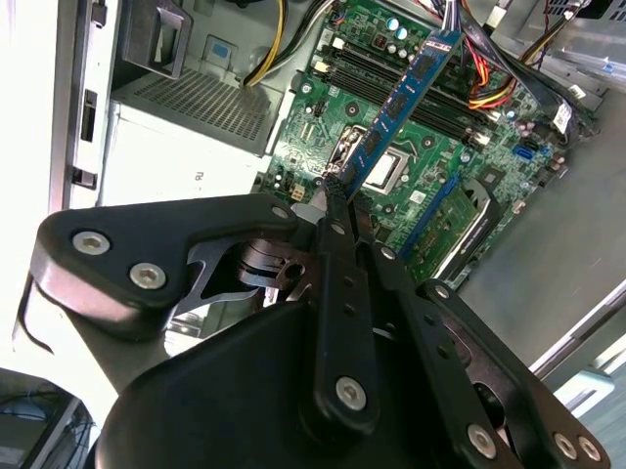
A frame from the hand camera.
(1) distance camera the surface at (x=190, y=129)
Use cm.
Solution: Maybe 20.3 cm.
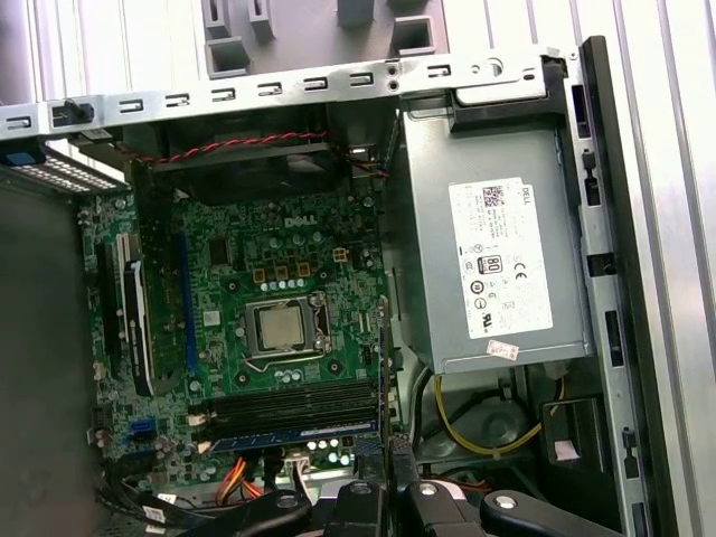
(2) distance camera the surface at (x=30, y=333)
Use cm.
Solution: Maybe 29.9 cm.
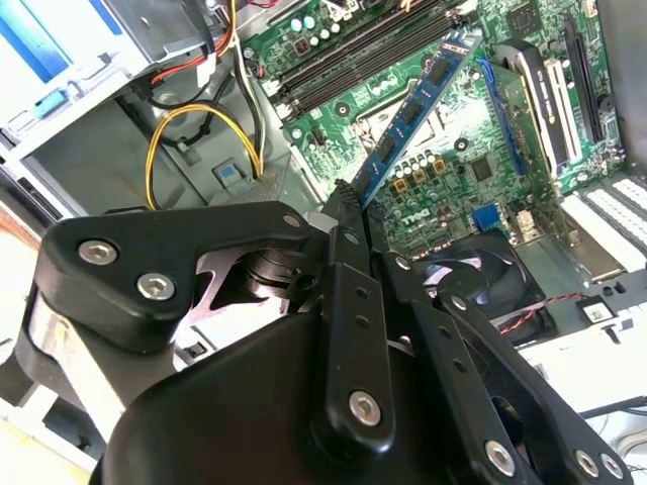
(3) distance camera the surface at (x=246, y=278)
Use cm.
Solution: Maybe 11.0 cm.
